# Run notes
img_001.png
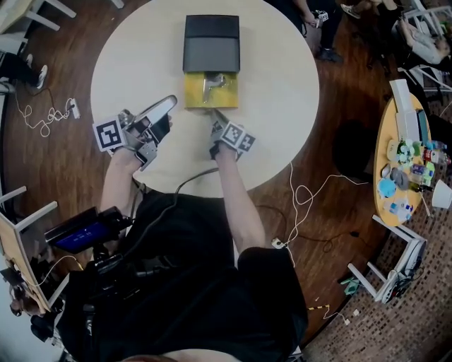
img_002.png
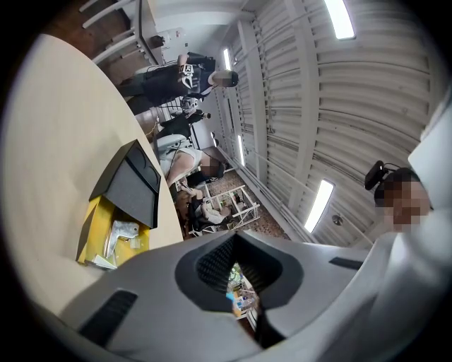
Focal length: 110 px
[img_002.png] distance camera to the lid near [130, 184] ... 0.8 feet
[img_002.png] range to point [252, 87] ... 7.0 feet
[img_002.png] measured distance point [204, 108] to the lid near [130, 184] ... 17.9 feet
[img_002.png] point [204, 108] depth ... 14.6 feet
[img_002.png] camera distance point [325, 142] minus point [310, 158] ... -1.1 feet
